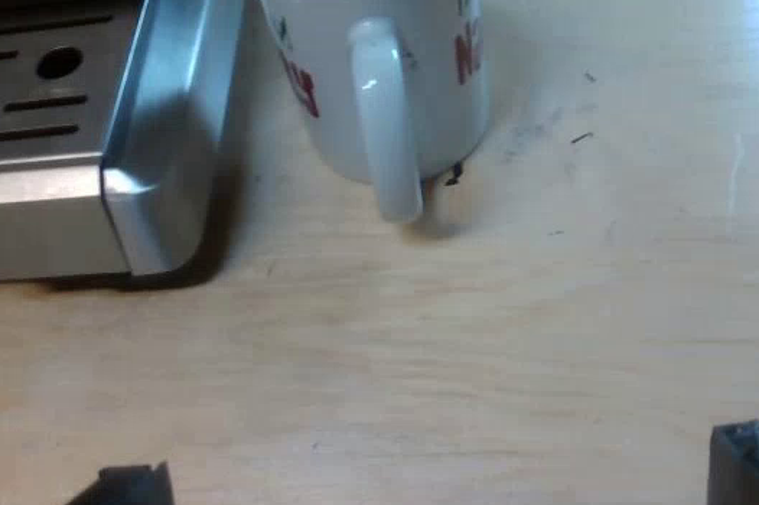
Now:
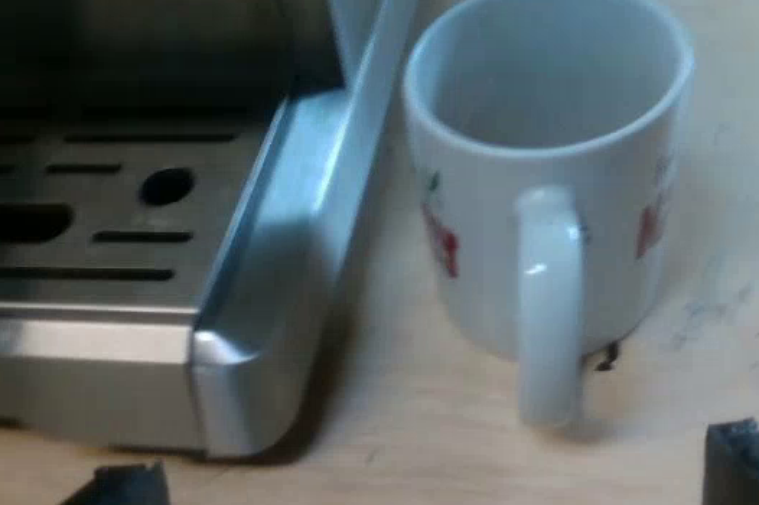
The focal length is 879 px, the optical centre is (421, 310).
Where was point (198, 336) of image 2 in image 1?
[106, 174]
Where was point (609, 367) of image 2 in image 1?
[456, 181]
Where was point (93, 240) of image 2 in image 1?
[4, 111]
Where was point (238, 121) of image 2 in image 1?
[113, 5]
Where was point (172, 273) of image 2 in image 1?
[76, 127]
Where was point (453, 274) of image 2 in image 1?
[315, 114]
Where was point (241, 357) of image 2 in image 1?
[145, 187]
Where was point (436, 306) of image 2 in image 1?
[310, 153]
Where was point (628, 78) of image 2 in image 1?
out of view
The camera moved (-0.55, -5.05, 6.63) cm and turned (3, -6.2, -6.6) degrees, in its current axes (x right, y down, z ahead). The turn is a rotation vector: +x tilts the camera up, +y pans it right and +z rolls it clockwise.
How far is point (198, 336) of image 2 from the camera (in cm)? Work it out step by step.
In image 1: (106, 174)
Lens distortion: small
Without the rotation = (106, 174) rotated by (-3, 6.2, 6.6) degrees = (226, 196)
Disparity in y = 196 − 336 = -140 px
Pixels from centre = 196 − 310 = -114 px
Depth = (focal length × move down − pixels from centre × move ahead) / disparity = (879 × (-5.05) − (-114) × 6.63) / (-140) = (-4438.95 − (-755.82)) / (-140) = -3683.13 / (-140) = 26.3 cm
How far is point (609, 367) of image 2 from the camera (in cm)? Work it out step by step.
In image 1: (456, 181)
Lens distortion: small
Without the rotation = (456, 181) rotated by (-3, 6.2, 6.6) degrees = (563, 237)
Disparity in y = 237 − 367 = -130 px
Pixels from centre = 237 − 310 = -73 px
Depth = (focal length × move down − pixels from centre × move ahead) / disparity = (879 × (-5.05) − (-73) × 6.63) / (-130) = (-4438.95 − (-483.99)) / (-130) = -3954.96 / (-130) = 30.4 cm
